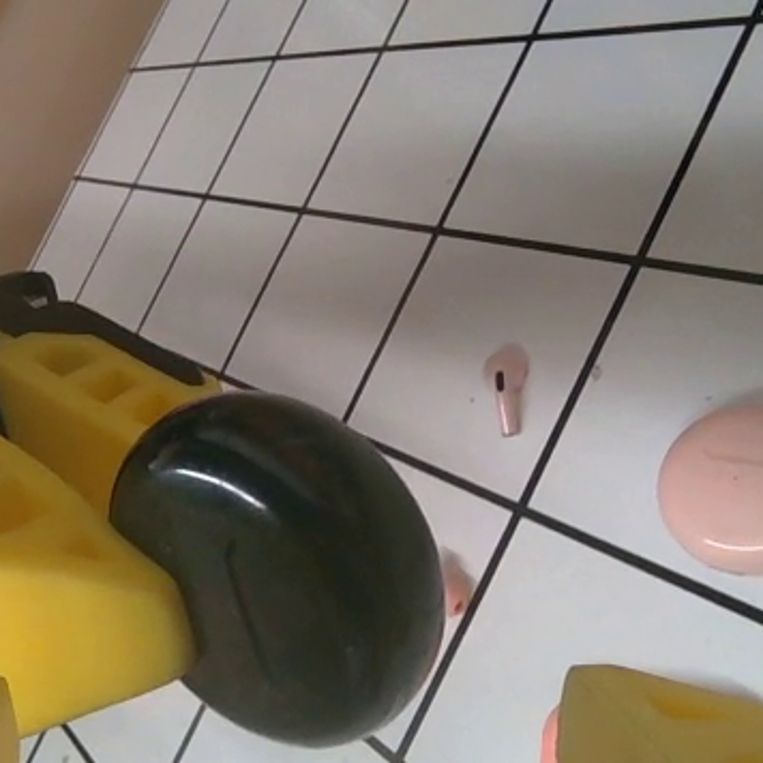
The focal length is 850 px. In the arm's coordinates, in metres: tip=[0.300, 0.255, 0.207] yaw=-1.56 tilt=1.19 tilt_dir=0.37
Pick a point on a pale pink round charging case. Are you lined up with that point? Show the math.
Pale pink round charging case: at (755, 481)
Where the gripper would land if lowered straight down: (357, 734)
Error right in the image ~ 0.025 m
Error up in the image ~ 0.088 m
Image right, in the arm's axes = (cos(yaw), sin(yaw)) = (cos(-1.56), sin(-1.56)) = (0.011, -1.000)
Image up, in the arm's axes = (-sin(yaw), cos(yaw)) = (1.000, 0.011)
Move = error right * image right + error up * image up = 0.025 * (0.011, -1.000) + 0.088 * (1.000, 0.011) = (0.088, -0.024) m
Target = tip + move = (0.300, 0.255) + (0.088, -0.024) = (0.388, 0.231) m
Distance to move = sqrt(0.088**2 + (-0.024)**2) = 0.091 m
Lined up (within 0.02 m)? 0.091 >= 0.02, so no
